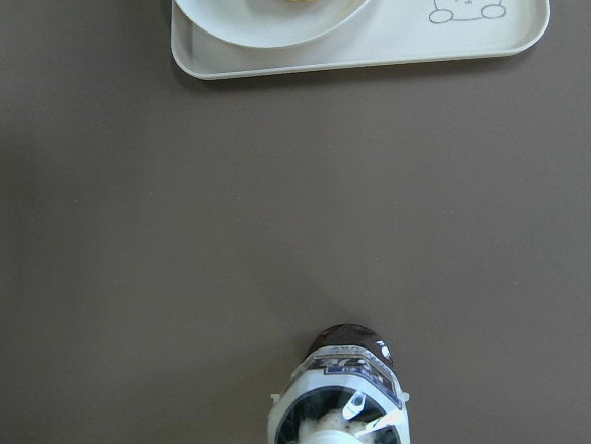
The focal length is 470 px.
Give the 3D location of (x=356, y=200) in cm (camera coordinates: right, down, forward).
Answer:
(4.9, -1.7, 37.7)

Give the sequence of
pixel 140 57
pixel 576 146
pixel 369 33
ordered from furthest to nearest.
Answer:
pixel 140 57 > pixel 369 33 > pixel 576 146

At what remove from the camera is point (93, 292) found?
1.314 ft

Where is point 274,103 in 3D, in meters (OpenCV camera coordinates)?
(-0.018, -0.100, 0.395)

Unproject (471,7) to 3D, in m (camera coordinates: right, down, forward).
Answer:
(0.142, -0.173, 0.379)

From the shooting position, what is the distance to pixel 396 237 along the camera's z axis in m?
0.37

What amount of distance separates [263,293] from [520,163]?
22.4 cm

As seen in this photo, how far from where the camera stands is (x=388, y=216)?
1.222 feet

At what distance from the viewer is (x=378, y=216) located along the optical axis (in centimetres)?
37.3

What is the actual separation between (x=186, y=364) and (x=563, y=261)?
0.989 ft

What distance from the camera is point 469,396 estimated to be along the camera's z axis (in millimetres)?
350

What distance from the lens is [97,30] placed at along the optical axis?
16.81 inches

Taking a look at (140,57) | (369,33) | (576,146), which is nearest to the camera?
(576,146)

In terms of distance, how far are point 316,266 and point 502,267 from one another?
14.0cm

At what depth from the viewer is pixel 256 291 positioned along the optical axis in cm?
38.1

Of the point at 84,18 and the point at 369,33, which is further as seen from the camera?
the point at 84,18

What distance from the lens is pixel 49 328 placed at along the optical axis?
403mm

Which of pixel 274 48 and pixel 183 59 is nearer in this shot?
pixel 274 48

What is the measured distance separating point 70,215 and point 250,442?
24.5 cm

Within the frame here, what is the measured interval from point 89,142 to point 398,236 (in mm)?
281

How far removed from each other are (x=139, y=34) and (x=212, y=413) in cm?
33.4

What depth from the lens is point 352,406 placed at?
0.20 metres

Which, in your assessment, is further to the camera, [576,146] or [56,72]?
[56,72]
